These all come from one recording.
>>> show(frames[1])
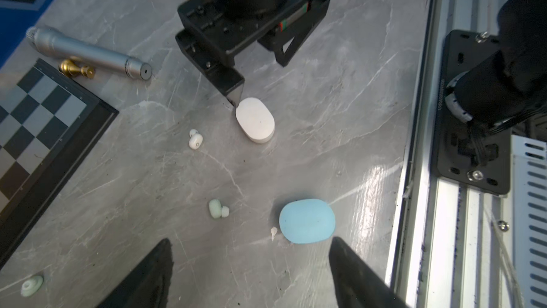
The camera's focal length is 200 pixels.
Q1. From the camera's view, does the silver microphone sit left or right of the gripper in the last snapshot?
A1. left

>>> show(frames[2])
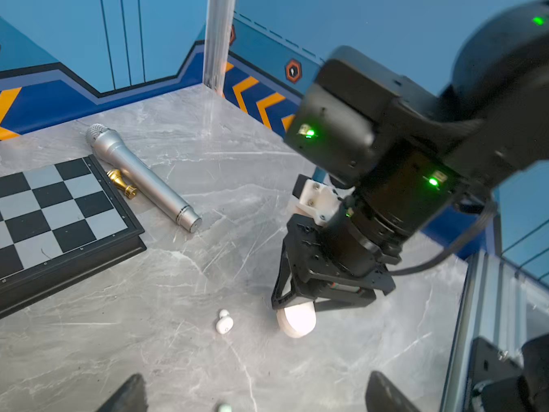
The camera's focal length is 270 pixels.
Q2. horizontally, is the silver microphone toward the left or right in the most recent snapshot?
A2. left

